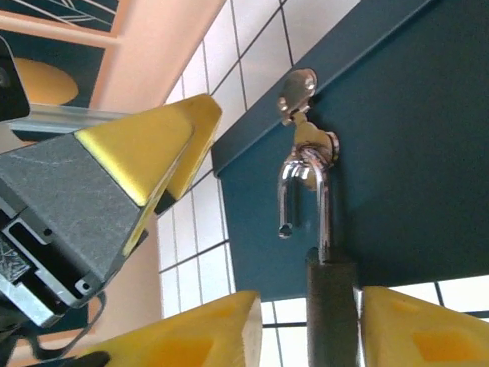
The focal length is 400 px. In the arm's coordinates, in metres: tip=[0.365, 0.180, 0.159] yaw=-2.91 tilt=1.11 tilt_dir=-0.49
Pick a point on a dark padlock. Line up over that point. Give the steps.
Dark padlock: at (331, 330)
Going straight down, the gripper lands at: (323, 306)
Error right in the picture ≈ 0.002 m
Error up in the picture ≈ -0.006 m
Picture right, in the arm's axes = (cos(yaw), sin(yaw)) = (cos(-2.91), sin(-2.91)) = (-0.973, -0.230)
Picture up, in the arm's axes = (-sin(yaw), cos(yaw)) = (0.230, -0.973)
Move = error right · picture right + error up · picture up = 0.002 · (-0.973, -0.230) + (-0.006) · (0.230, -0.973) = (-0.003, 0.005) m
New position = tip + move = (0.365, 0.180) + (-0.003, 0.005) = (0.362, 0.185) m
Distance to move = √((-0.003)² + 0.005²) = 0.006 m
Lined up before moving (within 0.02 m)? 0.006 < 0.02, so yes
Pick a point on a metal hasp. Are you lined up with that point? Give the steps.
Metal hasp: at (301, 103)
Going straight down, the gripper lands at: (323, 306)
Error right in the picture ≈ -0.022 m
Error up in the picture ≈ 0.059 m
Picture right, in the arm's axes = (cos(yaw), sin(yaw)) = (cos(-2.91), sin(-2.91)) = (-0.973, -0.230)
Picture up, in the arm's axes = (-sin(yaw), cos(yaw)) = (0.230, -0.973)
Move = error right · picture right + error up · picture up = -0.022 · (-0.973, -0.230) + 0.059 · (0.230, -0.973) = (0.035, -0.052) m
New position = tip + move = (0.365, 0.180) + (0.035, -0.052) = (0.400, 0.128) m
Distance to move = √(0.035² + (-0.052)²) = 0.063 m
Lined up (within 0.02 m)? 0.063 ≥ 0.02, so no
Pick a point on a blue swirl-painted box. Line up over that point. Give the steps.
Blue swirl-painted box: at (481, 100)
Going straight down, the gripper lands at: (323, 306)
Error right in the picture ≈ 0.035 m
Error up in the picture ≈ 0.045 m
Picture right, in the arm's axes = (cos(yaw), sin(yaw)) = (cos(-2.91), sin(-2.91)) = (-0.973, -0.230)
Picture up, in the arm's axes = (-sin(yaw), cos(yaw)) = (0.230, -0.973)
Move = error right · picture right + error up · picture up = 0.035 · (-0.973, -0.230) + 0.045 · (0.230, -0.973) = (-0.024, -0.052) m
New position = tip + move = (0.365, 0.180) + (-0.024, -0.052) = (0.341, 0.128) m
Distance to move = √((-0.024)² + (-0.052)²) = 0.057 m
Lined up before moving (within 0.02 m)? 0.057 ≥ 0.02, so no
